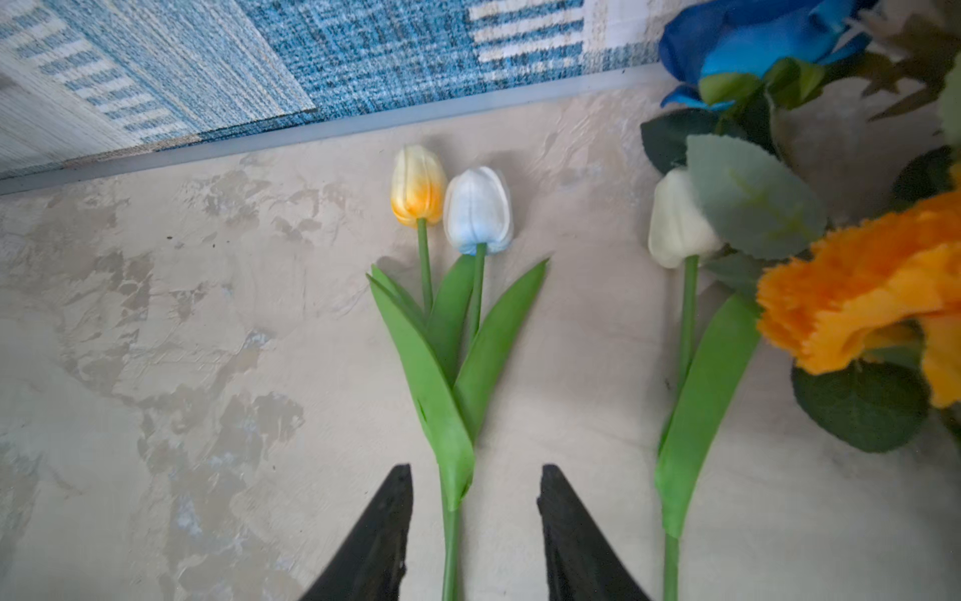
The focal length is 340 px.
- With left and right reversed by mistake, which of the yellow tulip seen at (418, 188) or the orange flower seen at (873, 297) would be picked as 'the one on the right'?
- the yellow tulip
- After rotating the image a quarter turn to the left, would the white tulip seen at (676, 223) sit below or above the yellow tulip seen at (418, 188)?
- above
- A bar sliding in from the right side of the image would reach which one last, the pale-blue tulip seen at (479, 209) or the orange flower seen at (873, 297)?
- the pale-blue tulip
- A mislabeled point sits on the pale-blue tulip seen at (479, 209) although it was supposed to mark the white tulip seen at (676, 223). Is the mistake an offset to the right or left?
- left
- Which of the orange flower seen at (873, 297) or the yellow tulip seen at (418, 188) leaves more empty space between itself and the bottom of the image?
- the yellow tulip
